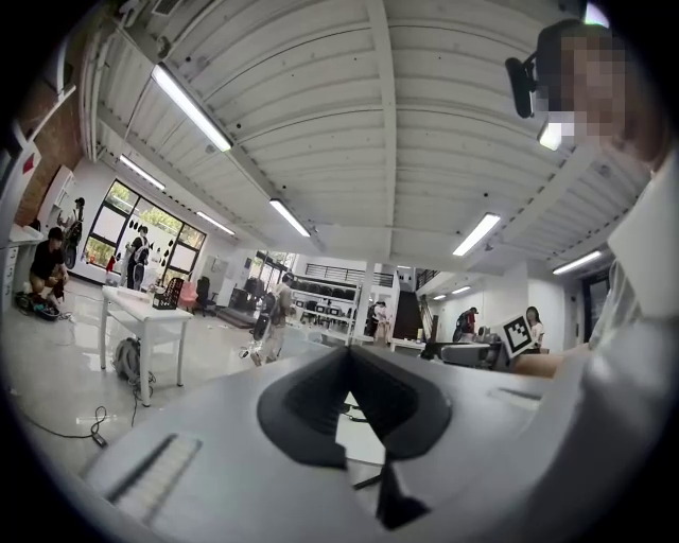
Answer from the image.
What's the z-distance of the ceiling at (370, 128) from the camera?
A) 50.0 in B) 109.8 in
A)
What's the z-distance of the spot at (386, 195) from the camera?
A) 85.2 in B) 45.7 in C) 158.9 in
A)
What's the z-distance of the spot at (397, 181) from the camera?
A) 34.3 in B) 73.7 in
B)
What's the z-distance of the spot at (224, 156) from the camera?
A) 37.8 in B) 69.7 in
B)
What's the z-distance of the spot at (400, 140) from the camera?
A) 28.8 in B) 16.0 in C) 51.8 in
C)
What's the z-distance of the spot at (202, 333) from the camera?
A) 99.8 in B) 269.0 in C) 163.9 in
A)
